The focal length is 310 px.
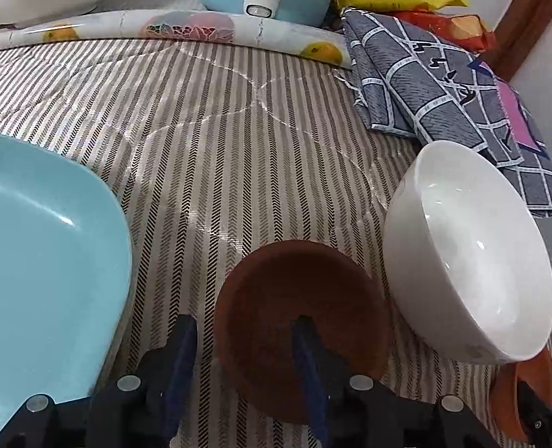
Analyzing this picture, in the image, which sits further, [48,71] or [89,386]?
[48,71]

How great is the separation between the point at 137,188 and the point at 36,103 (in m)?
0.12

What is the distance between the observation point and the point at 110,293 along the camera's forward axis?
0.311 feet

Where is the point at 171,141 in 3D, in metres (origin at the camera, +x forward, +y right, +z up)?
(0.175, -0.062, 0.050)

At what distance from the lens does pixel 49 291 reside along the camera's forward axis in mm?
104

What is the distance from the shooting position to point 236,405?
11.3 cm

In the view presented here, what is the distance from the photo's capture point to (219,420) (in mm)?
108

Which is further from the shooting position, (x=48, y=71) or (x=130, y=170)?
(x=48, y=71)

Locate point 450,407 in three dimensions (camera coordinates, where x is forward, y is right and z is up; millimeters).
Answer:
(64, 48, -47)

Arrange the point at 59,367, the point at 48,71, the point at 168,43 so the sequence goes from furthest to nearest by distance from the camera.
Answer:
the point at 168,43 → the point at 48,71 → the point at 59,367

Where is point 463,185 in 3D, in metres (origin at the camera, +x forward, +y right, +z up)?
(0.166, 0.116, 0.025)

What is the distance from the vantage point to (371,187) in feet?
0.66

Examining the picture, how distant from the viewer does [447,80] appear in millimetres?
242

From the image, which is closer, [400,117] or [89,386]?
[89,386]

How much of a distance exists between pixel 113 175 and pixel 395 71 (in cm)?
20.5

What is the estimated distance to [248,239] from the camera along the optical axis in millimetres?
155

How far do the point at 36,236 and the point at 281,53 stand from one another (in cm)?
25.4

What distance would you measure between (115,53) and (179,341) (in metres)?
0.24

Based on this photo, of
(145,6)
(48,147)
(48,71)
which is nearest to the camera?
(48,147)

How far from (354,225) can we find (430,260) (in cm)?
7.5

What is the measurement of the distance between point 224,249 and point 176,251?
0.02m

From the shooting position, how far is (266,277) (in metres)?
0.12

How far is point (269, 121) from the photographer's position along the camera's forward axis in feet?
0.68
